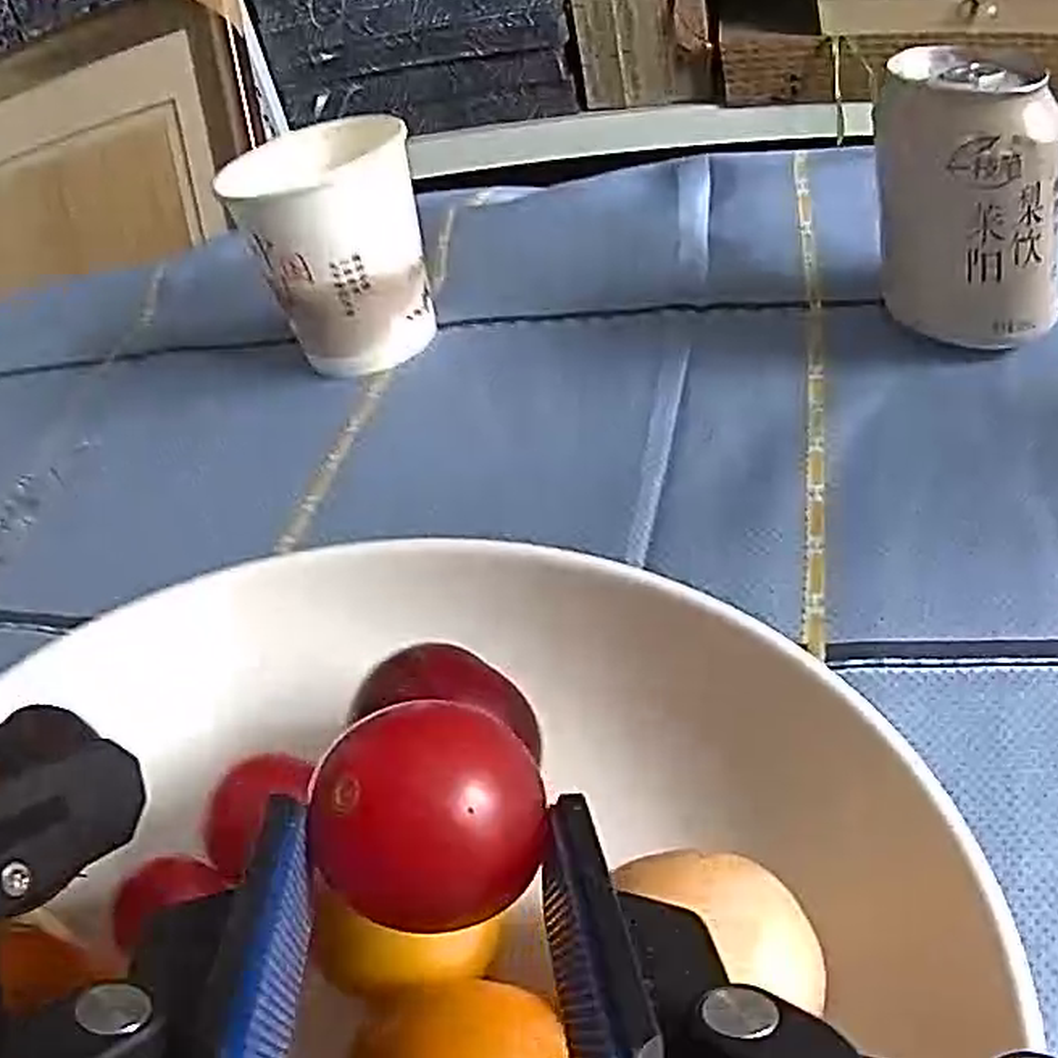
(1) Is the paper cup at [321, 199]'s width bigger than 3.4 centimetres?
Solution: Yep
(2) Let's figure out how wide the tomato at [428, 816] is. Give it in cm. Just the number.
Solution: 2.8
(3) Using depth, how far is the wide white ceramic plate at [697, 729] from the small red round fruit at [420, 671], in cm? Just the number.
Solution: 5.6
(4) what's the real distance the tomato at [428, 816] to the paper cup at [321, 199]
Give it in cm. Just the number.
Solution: 26.0
